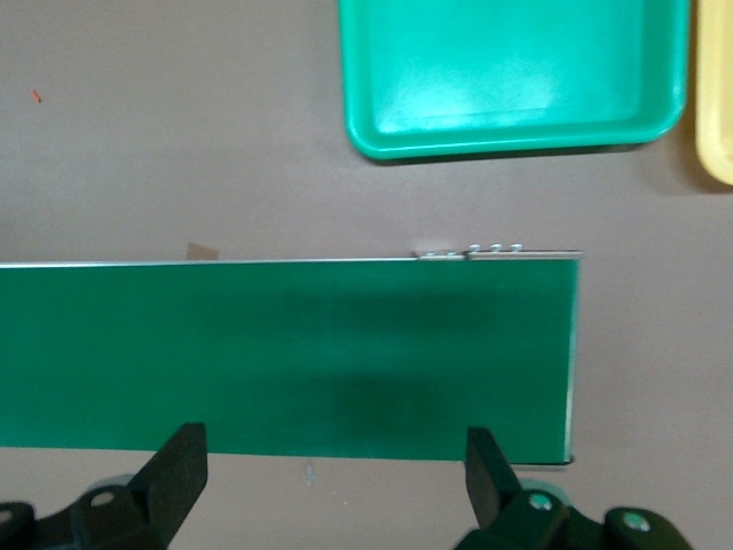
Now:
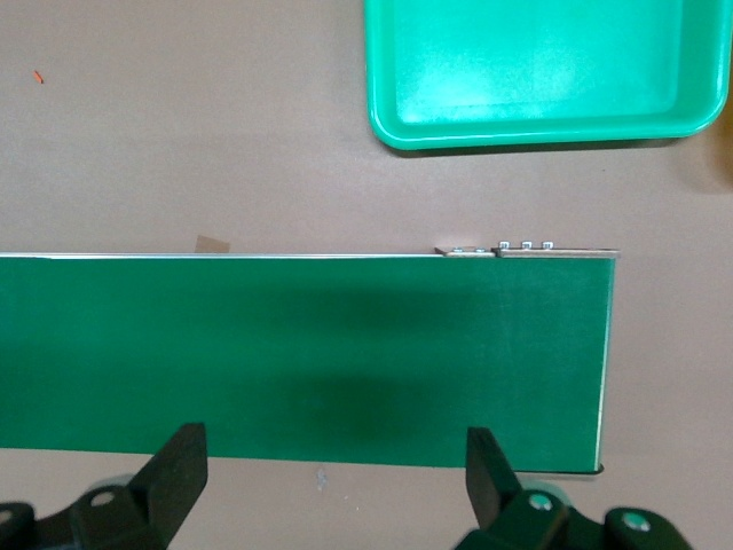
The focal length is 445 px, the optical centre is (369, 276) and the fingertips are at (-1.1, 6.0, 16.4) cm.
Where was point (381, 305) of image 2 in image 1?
[361, 306]
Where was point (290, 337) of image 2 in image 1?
[278, 338]
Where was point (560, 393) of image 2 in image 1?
[531, 388]
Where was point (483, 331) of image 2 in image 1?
[459, 330]
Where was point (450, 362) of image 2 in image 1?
[429, 360]
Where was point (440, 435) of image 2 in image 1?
[424, 430]
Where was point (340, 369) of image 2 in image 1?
[327, 368]
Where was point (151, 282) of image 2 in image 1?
[144, 288]
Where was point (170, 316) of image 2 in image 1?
[163, 320]
